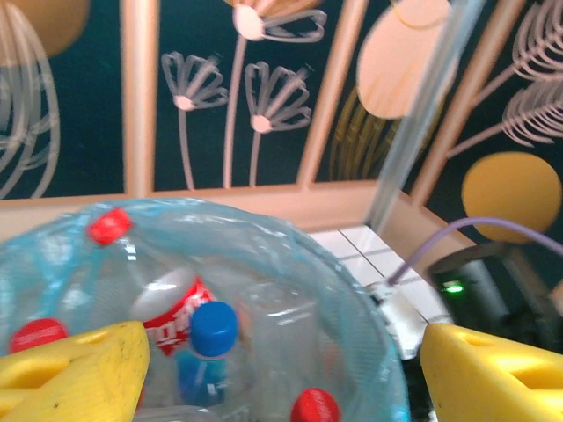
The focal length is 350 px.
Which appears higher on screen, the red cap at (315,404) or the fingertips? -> the fingertips
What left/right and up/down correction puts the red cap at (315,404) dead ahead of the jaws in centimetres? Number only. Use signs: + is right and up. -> [2.0, -13.1]
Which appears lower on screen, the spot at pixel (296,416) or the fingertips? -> the spot at pixel (296,416)
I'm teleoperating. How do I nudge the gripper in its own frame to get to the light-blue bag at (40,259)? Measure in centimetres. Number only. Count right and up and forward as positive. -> [-17.3, -6.7, 13.5]
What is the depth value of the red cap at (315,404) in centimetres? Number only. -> 21.6
